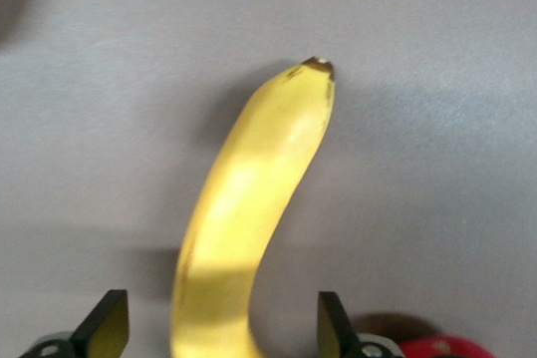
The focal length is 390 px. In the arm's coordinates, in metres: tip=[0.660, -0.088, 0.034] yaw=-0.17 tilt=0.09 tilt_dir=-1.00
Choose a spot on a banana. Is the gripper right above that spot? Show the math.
Banana: pixel (243, 217)
Going straight down, the gripper lands at: (222, 317)
Gap right in the picture ≈ 0.010 m
Gap up in the picture ≈ 0.044 m
Picture right, in the arm's axes = (cos(yaw), sin(yaw)) = (cos(-0.17), sin(-0.17)) = (0.986, -0.169)
Picture up, in the arm's axes = (-sin(yaw), cos(yaw)) = (0.169, 0.986)
Move = gap right × picture right + gap up × picture up = 0.010 × (0.986, -0.169) + 0.044 × (0.169, 0.986) = (0.017, 0.042) m
Target = tip + move = (0.660, -0.088) + (0.017, 0.042) = (0.677, -0.046) m
Distance to move = √(0.017² + 0.042²) = 0.045 m
Lined up (within 0.02 m)? 0.045 ≥ 0.02, so no
